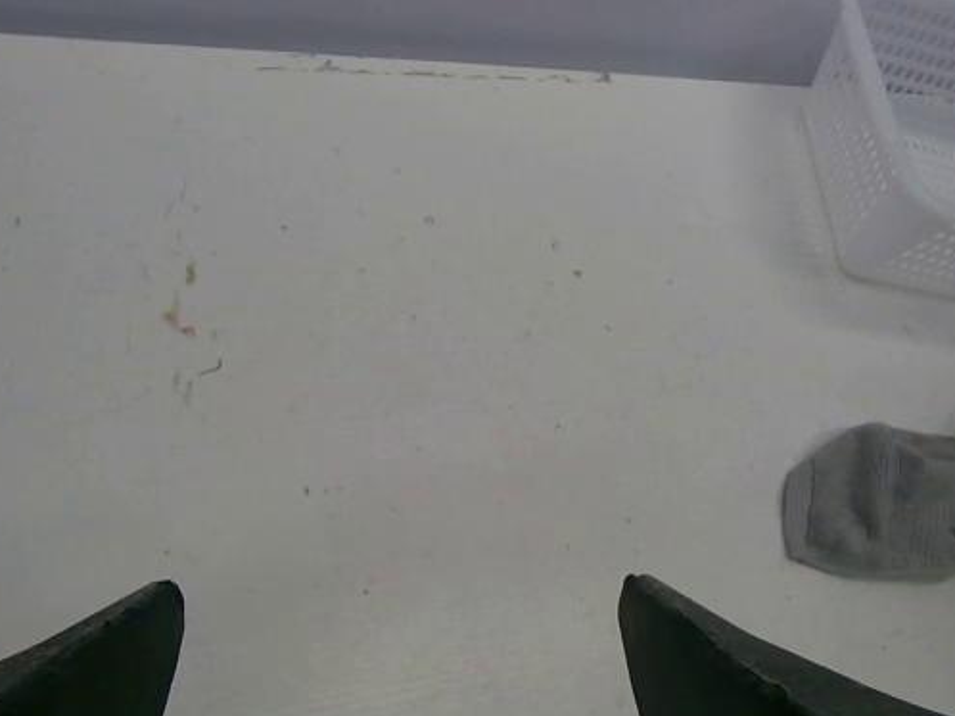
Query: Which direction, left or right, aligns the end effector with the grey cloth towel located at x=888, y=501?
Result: right
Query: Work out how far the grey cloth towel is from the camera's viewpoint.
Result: approximately 454 millimetres
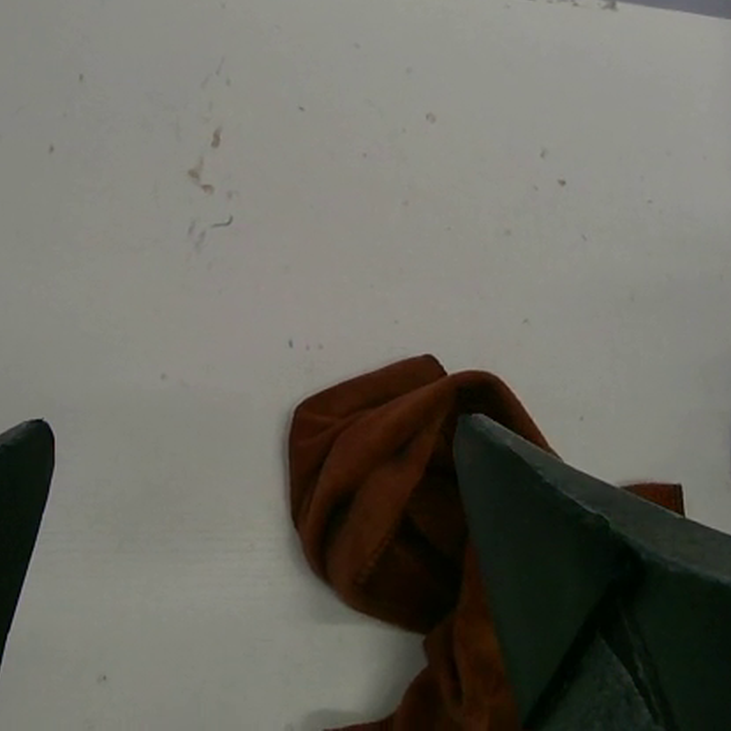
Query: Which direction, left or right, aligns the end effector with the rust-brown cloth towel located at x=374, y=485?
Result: right
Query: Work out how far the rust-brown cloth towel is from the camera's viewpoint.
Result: approximately 335 millimetres
